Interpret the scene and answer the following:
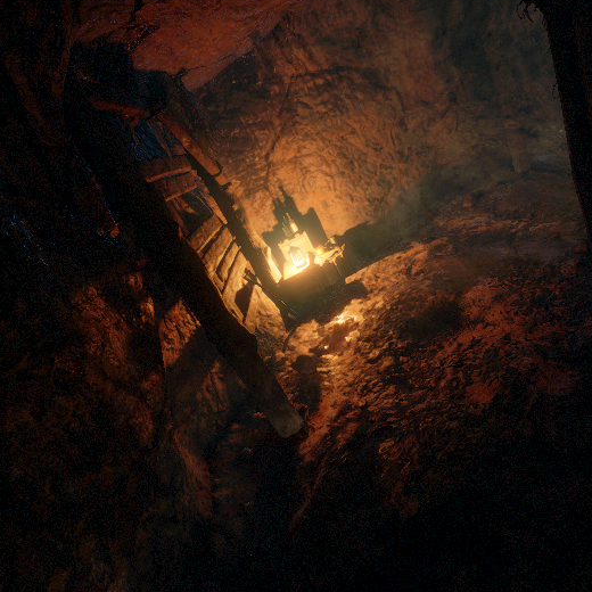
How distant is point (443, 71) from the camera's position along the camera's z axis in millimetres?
7060

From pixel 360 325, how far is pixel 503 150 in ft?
20.3

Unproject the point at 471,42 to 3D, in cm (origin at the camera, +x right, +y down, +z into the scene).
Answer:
(346, -499, 688)

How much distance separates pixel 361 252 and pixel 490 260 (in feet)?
10.0

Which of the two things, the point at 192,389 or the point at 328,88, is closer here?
the point at 192,389

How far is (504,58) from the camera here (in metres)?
6.86

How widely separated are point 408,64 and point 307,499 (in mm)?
7752

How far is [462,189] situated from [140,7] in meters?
7.31

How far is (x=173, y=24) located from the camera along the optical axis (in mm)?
4185

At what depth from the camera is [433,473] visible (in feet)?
9.45

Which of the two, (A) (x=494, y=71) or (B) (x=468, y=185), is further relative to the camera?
(B) (x=468, y=185)

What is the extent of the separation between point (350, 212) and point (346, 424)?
5252 millimetres

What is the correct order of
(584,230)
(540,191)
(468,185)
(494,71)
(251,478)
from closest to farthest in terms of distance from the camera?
1. (251,478)
2. (584,230)
3. (540,191)
4. (494,71)
5. (468,185)

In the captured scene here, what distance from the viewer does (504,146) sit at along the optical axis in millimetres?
8189

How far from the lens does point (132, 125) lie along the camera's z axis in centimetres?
465

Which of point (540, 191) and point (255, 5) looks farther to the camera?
point (540, 191)

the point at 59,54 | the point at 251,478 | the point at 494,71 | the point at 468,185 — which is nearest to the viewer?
the point at 59,54

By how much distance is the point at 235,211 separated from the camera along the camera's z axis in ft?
21.9

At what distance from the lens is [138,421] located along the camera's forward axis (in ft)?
10.2

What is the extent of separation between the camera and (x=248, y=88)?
7.38 metres

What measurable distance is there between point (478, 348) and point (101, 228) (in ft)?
13.0

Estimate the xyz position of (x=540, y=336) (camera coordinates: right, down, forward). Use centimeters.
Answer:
(253, 42, 370)

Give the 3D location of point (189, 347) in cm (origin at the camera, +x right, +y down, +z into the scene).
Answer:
(-136, 66, 476)
